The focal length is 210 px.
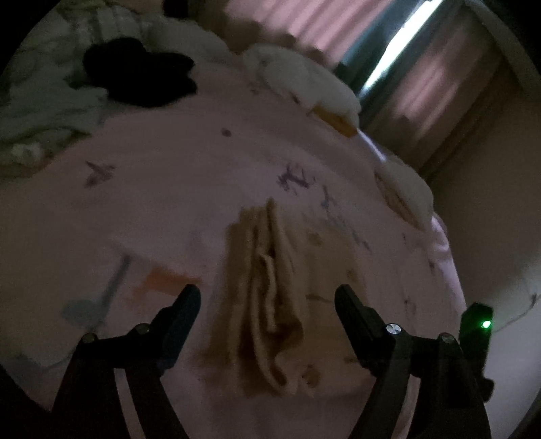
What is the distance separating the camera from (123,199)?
20.3cm

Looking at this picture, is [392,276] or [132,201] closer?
[132,201]

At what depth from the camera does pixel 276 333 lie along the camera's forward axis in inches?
6.65

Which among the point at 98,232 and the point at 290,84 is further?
the point at 290,84

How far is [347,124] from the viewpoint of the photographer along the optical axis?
729mm

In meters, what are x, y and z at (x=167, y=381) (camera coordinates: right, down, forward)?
(-0.083, 0.122, 0.120)

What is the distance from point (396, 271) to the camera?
16.42 inches

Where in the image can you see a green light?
(487, 324)

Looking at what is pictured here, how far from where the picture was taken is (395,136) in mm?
1224

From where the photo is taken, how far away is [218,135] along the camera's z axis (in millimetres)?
401

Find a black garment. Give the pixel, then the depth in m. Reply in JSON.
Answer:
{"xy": [142, 74], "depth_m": 0.322}

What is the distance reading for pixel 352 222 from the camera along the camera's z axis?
1.467ft

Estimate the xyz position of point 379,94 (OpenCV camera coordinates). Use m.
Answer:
(0.721, -0.892, 1.034)

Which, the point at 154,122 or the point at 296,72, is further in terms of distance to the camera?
the point at 296,72

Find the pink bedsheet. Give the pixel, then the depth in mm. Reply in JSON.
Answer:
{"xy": [162, 189], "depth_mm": 243}

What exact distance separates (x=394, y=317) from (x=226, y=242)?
32.4cm

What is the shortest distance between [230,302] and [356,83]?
1456 mm

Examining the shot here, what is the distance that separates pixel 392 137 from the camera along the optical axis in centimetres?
123.8

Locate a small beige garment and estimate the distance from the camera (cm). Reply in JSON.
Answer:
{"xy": [267, 290], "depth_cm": 18.6}

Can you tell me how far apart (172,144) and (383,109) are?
4.558ft

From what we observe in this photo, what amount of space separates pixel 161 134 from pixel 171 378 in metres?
0.367
